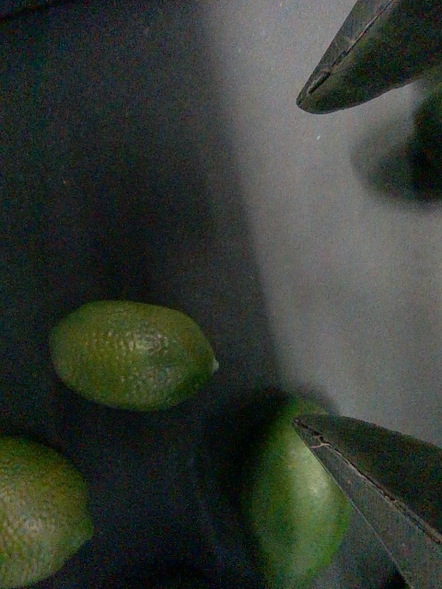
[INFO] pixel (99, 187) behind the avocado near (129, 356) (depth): 4.9 centimeters
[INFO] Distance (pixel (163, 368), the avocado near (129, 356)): 1.6 centimeters
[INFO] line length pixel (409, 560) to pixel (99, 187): 20.8 centimeters
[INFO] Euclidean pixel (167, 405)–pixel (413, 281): 13.7 centimeters
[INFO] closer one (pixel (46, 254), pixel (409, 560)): pixel (409, 560)
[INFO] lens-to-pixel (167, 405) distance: 16.8 centimeters
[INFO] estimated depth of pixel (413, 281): 18.7 centimeters
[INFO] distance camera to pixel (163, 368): 15.9 centimeters
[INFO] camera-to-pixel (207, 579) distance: 20.7 centimeters
